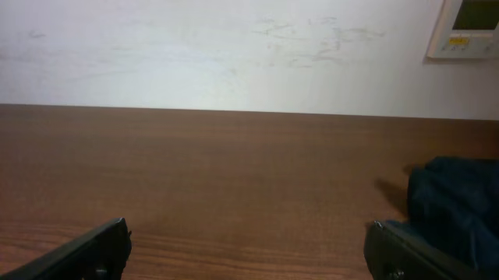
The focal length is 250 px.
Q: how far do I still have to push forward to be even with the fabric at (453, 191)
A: Roughly 17.6 centimeters
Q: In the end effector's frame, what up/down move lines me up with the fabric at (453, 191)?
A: Down 11.0 centimeters
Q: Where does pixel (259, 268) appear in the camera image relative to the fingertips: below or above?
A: Below
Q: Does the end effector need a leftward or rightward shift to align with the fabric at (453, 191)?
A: Right
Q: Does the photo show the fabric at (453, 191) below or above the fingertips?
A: Above
